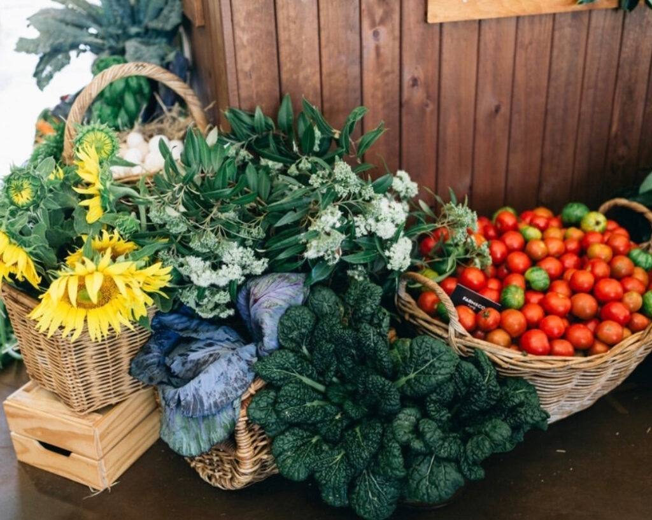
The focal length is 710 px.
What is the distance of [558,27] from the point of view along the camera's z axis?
2439 millimetres

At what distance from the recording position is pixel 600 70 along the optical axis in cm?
256

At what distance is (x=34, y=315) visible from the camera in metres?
1.67

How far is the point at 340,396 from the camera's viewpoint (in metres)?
1.88

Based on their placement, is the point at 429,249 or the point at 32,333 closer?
the point at 32,333

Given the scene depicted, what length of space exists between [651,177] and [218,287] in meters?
1.56

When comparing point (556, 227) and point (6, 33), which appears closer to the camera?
point (556, 227)

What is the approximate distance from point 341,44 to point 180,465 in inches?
54.6

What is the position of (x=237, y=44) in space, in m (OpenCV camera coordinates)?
(-0.26, -0.64, 2.08)

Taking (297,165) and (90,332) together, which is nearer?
(90,332)

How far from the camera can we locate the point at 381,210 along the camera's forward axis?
194cm

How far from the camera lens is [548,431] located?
2203 millimetres

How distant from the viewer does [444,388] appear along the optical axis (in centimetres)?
180

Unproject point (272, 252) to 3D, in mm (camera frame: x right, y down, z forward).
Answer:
(-150, -20, 1991)

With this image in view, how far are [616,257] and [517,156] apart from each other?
1.93ft

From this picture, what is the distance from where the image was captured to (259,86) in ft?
7.13

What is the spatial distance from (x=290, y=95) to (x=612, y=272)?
3.77 ft

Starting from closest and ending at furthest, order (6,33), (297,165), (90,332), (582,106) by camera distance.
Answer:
(90,332) < (297,165) < (582,106) < (6,33)

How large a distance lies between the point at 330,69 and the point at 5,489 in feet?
5.23

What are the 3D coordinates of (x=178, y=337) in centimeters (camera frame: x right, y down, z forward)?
(-42, 22, 199)

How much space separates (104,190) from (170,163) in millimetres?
196

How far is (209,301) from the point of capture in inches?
76.8

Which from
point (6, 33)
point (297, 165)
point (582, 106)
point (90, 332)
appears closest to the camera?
point (90, 332)
